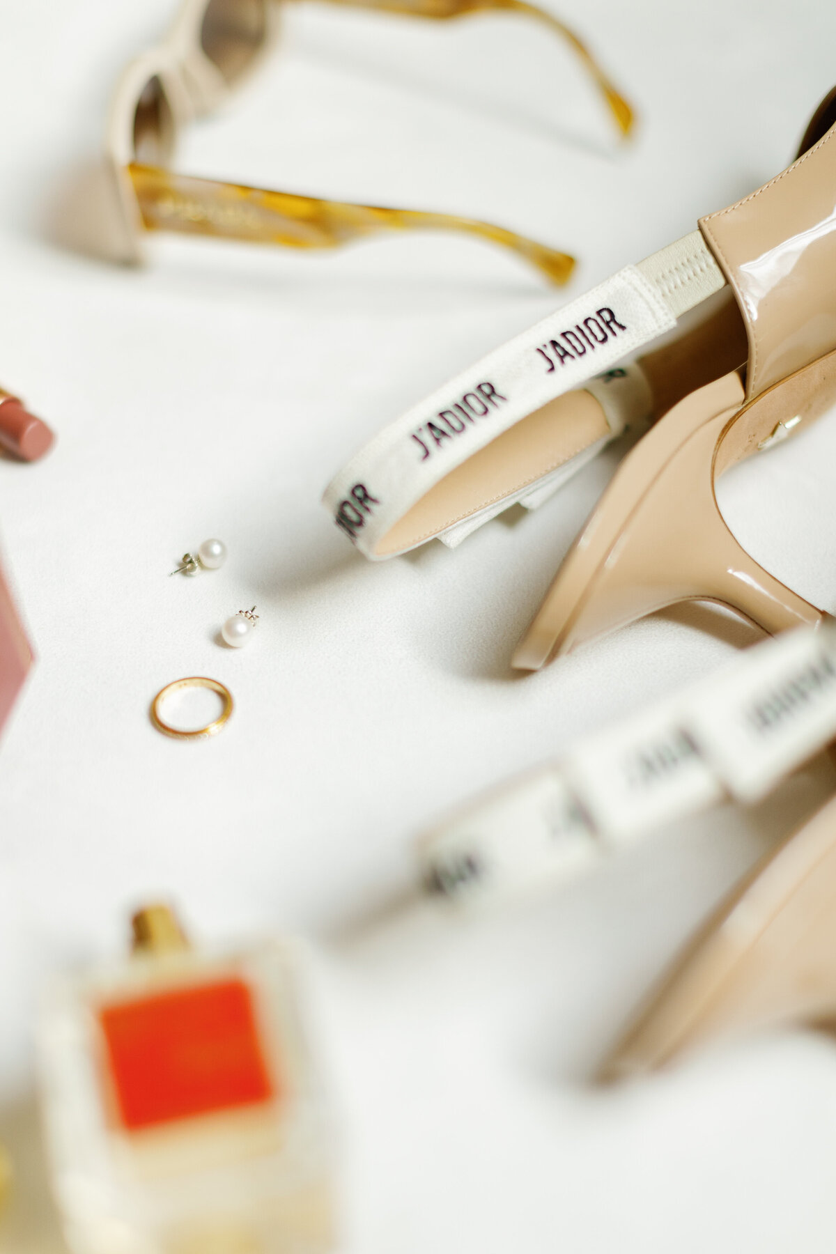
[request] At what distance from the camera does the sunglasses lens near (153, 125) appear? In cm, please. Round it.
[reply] The camera is 55 cm from the sunglasses lens near (153, 125).
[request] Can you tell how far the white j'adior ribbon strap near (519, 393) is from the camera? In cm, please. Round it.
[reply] The depth is 42 cm.
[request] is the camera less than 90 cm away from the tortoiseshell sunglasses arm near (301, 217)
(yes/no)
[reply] yes
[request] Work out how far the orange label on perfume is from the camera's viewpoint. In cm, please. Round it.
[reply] I'd say 33 cm.
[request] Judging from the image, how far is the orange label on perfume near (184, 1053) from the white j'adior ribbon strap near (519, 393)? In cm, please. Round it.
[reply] They're about 18 cm apart.
